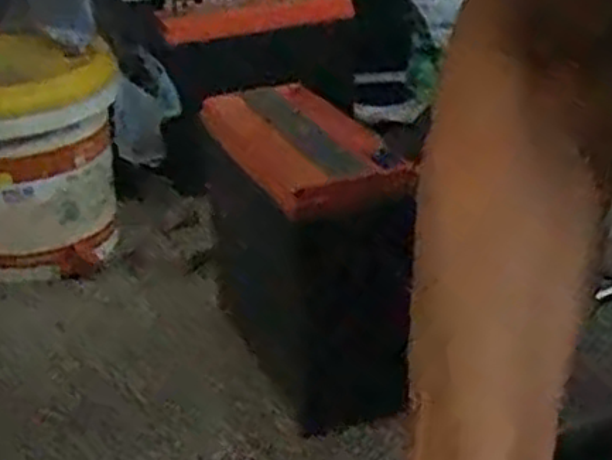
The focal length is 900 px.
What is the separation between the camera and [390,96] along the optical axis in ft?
3.30

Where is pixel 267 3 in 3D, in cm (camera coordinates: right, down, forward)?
(-4.3, -23.2, 96.2)

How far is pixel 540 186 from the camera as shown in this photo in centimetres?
32.2

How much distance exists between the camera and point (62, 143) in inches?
29.33

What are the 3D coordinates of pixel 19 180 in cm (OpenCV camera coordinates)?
(-24.0, -4.2, 73.3)

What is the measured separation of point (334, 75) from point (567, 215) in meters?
0.65

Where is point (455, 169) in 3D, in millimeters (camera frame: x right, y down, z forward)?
(52, -20, 331)

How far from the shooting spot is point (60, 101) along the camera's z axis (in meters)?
0.74

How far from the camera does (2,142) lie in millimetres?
712

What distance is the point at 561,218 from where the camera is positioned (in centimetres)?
31.9

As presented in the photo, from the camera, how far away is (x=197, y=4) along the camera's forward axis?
954 millimetres

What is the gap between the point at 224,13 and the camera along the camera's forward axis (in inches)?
37.40

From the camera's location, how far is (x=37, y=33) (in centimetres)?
86.4
